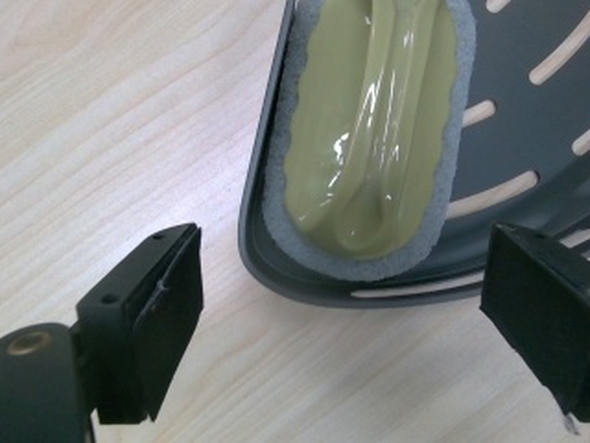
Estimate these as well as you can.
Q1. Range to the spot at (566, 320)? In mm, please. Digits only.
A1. 70

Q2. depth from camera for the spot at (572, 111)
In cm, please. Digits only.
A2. 19.1

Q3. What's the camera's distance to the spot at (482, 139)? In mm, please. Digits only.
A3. 192

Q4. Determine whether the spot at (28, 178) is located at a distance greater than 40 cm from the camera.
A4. No

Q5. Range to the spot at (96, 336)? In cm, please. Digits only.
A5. 6.6

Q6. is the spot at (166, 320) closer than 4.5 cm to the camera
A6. No

